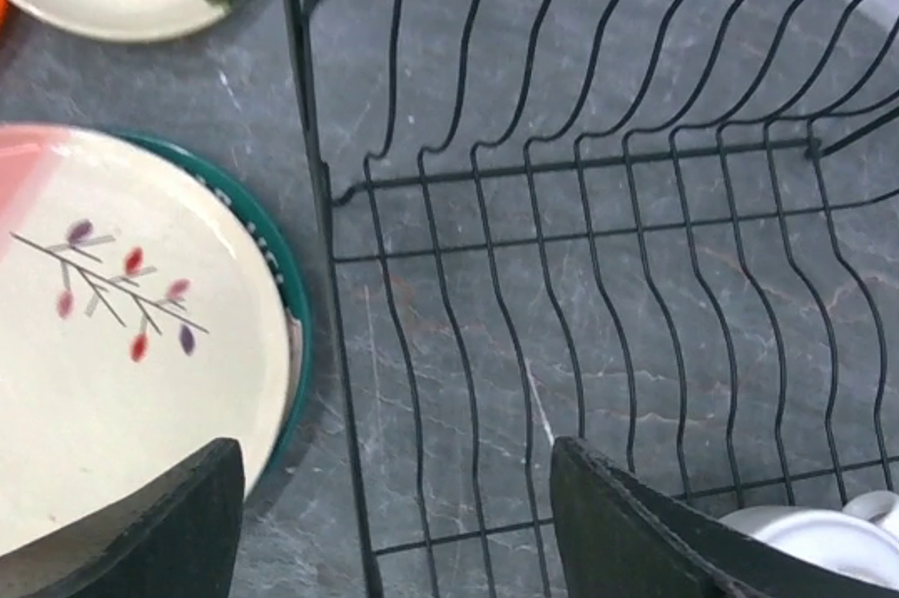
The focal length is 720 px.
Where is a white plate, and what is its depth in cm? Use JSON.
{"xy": [119, 4], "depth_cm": 35.2}
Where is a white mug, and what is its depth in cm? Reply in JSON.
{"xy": [843, 542], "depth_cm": 30.0}
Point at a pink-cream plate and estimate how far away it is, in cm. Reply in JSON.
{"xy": [15, 334], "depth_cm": 30.5}
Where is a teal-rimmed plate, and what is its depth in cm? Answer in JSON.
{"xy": [228, 191], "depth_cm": 33.6}
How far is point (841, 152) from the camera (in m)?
0.405
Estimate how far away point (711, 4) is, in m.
0.407
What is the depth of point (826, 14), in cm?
41.6
